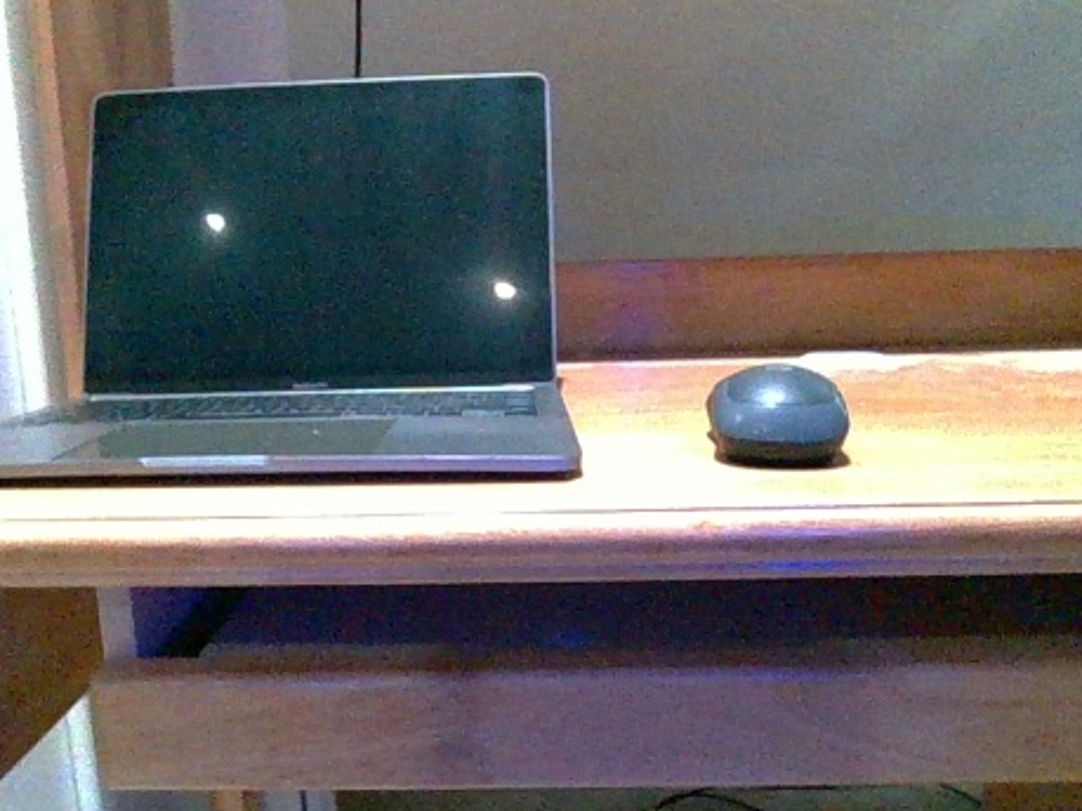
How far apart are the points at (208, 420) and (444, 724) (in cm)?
24.7
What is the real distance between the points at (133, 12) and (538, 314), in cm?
44.4
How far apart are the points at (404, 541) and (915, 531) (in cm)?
18.5
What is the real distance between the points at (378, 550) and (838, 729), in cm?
18.0
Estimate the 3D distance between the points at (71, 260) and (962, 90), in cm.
65.8
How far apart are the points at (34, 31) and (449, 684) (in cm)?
53.5
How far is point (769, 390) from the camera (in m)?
0.41
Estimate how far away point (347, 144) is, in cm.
61.1
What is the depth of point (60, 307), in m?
0.66
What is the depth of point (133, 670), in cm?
37.5
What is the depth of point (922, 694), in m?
0.35
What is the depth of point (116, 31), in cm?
74.0
